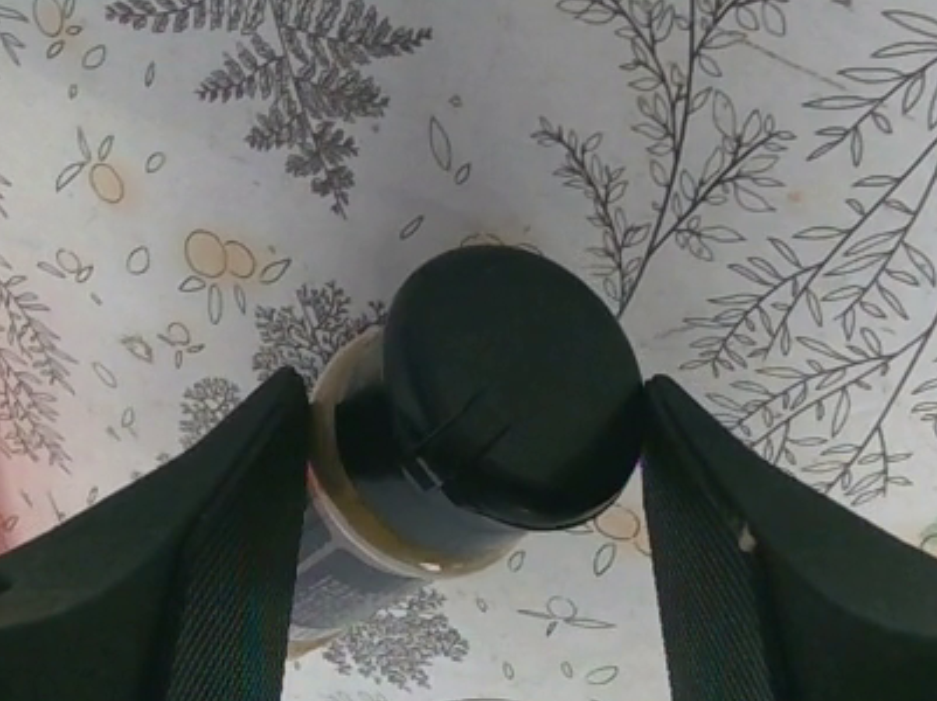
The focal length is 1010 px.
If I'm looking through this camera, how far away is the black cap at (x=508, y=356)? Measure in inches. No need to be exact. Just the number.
5
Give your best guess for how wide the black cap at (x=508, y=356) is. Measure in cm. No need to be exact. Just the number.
3
